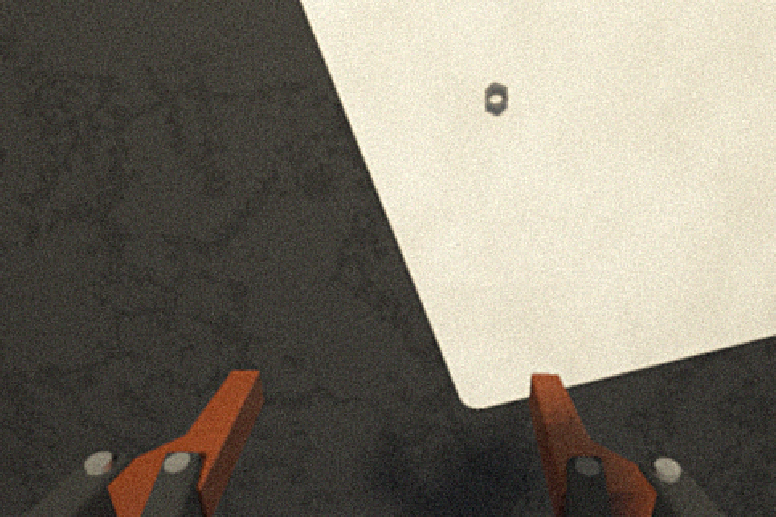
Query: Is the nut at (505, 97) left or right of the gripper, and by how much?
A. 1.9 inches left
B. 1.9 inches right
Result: B. 1.9 inches right
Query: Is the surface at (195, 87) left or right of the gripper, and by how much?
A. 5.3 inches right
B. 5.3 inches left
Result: B. 5.3 inches left
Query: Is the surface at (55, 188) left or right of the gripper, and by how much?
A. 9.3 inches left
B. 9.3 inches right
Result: A. 9.3 inches left
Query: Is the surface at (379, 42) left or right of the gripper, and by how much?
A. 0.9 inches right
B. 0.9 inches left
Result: B. 0.9 inches left
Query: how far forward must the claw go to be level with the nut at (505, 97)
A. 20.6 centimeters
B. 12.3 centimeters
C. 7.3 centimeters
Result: A. 20.6 centimeters
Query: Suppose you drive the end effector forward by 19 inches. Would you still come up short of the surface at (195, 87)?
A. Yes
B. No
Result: B. No
